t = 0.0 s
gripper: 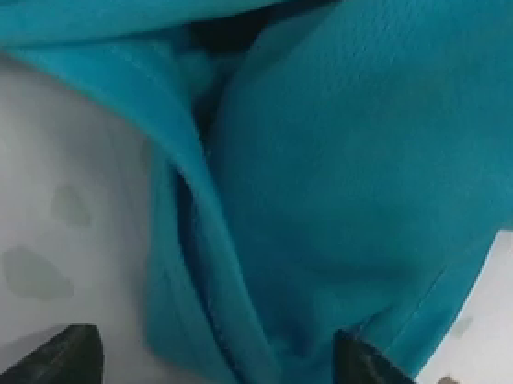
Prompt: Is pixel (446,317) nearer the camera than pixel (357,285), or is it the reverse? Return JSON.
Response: {"result": "pixel (357,285)"}

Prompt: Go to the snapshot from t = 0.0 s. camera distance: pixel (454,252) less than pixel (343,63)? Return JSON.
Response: {"result": false}

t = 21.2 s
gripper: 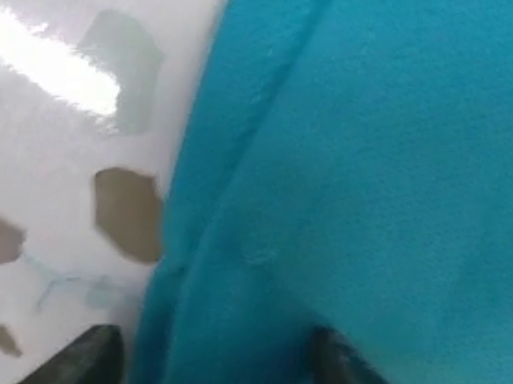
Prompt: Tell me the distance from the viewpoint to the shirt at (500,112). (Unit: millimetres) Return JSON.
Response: {"result_mm": 132}

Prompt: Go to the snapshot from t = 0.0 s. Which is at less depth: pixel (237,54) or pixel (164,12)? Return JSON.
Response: {"result": "pixel (164,12)"}

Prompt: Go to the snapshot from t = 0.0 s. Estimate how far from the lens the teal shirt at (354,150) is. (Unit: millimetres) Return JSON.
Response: {"result_mm": 122}

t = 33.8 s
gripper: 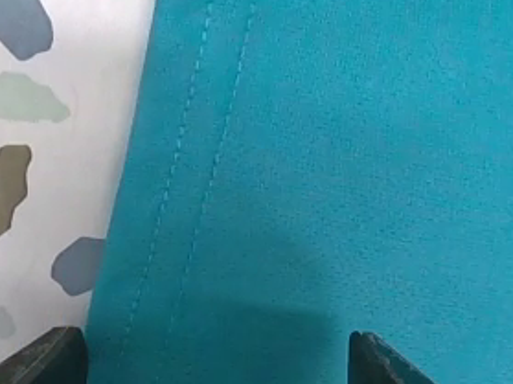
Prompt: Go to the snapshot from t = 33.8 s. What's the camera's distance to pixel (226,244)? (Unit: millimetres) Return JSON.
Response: {"result_mm": 151}

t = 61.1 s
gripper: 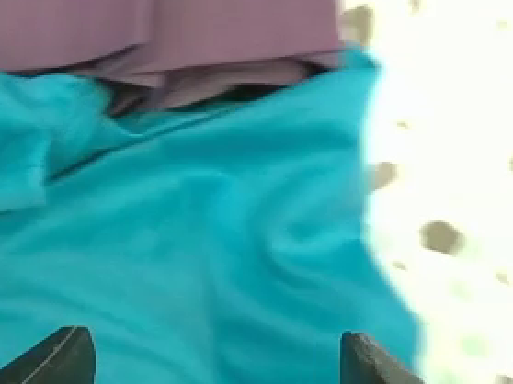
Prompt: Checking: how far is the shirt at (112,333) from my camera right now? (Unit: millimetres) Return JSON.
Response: {"result_mm": 251}

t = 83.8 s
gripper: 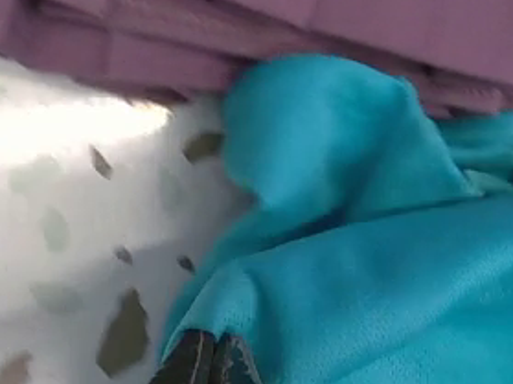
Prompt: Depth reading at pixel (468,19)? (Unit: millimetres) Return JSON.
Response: {"result_mm": 207}

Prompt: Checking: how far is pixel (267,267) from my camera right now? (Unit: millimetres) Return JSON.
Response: {"result_mm": 161}

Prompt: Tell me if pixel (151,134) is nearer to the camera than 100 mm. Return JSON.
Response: {"result": false}

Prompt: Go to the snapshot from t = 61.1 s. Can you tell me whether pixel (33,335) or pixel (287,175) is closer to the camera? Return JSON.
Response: {"result": "pixel (33,335)"}

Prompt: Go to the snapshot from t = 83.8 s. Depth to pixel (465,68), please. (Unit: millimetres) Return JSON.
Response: {"result_mm": 208}

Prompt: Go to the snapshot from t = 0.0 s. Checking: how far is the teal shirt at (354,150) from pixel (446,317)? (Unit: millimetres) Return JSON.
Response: {"result_mm": 74}

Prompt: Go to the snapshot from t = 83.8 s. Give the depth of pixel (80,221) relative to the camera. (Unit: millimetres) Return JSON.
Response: {"result_mm": 196}

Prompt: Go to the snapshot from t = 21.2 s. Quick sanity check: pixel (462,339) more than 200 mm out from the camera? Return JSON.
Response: {"result": false}

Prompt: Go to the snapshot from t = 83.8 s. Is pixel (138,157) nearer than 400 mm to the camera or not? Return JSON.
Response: {"result": true}

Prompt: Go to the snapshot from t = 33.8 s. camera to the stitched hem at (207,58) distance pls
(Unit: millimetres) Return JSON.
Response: {"result_mm": 145}

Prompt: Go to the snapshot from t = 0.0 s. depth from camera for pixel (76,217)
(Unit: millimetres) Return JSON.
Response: {"result_mm": 149}

